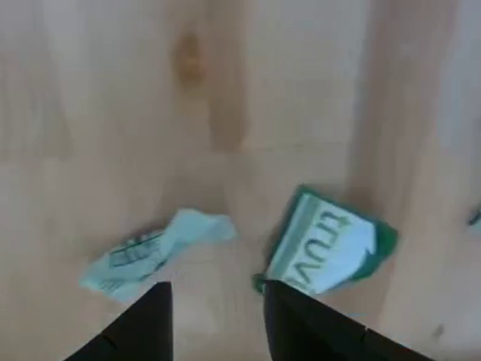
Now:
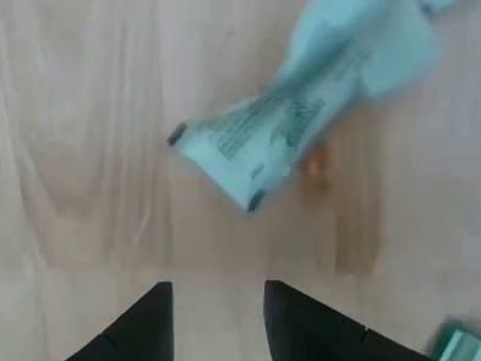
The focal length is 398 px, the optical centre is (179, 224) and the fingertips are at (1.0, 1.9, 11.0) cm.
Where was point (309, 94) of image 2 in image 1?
out of view
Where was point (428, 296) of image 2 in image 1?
[285, 167]
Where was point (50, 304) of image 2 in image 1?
out of view
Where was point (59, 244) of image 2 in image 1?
out of view
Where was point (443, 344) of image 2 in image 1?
[296, 205]
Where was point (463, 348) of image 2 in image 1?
[309, 206]
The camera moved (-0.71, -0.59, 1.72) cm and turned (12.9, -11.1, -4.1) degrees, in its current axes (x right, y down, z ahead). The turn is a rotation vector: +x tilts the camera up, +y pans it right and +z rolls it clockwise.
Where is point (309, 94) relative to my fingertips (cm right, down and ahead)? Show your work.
In image 1: out of view, so can't triangulate
Depth by eye ≈ 9.3 cm
Right of the camera = (x − centre x) × depth ÷ focal length = (309 − 179) × 9.3 ÷ 398 = 3.0 cm
Down from the camera = (y − centre y) × depth ÷ focal length = (94 − 224) × 9.3 ÷ 398 = -3.0 cm
Offset = (right, down, depth) − fingertips = (3.0, -3.0, 9.3) − (1.0, 1.9, 11.0) = (2.0, -4.9, -1.7) cm
Is that point where the fingertips would close? no
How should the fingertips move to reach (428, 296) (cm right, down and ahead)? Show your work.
In image 1: (285, 167)
Lens distortion: small
With the camera's turn undone = (285, 167) rotated by (-12.9, 11.1, 4.1) degrees = (374, 268)
Shift in x = 374 − 428 = -54 px
Pixels from centre = 374 − 179 = 195 px
Depth = (focal length × move right − pixels from centre × move ahead) ÷ shift = (398 × (-0.71) − 195 × 1.72) ÷ (-54) = (-282.58 − 335.4) ÷ (-54) = -617.98 ÷ (-54) = 11.4 cm
Right of the camera = (x − centre x) × depth ÷ focal length = (428 − 179) × 11.4 ÷ 398 = 7.1 cm
Down from the camera = (y − centre y) × depth ÷ focal length = (296 − 224) × 11.4 ÷ 398 = 2.1 cm
Offset = (right, down, depth) − fingertips = (7.1, 2.1, 11.4) − (1.0, 1.9, 11.0) = (6.1, 0.2, 0.4) cm
Is that point where the fingertips would close? no
